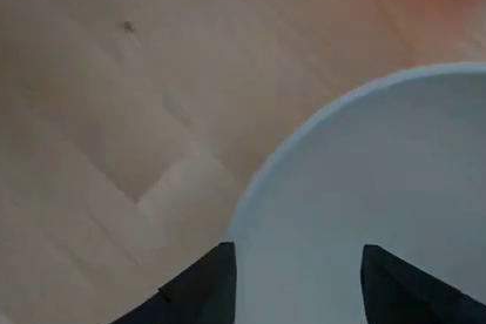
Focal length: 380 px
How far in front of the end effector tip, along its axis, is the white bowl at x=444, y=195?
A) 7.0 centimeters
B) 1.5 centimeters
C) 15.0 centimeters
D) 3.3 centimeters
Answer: A) 7.0 centimeters
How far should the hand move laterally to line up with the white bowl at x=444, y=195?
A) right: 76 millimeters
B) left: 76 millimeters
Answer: A) right: 76 millimeters
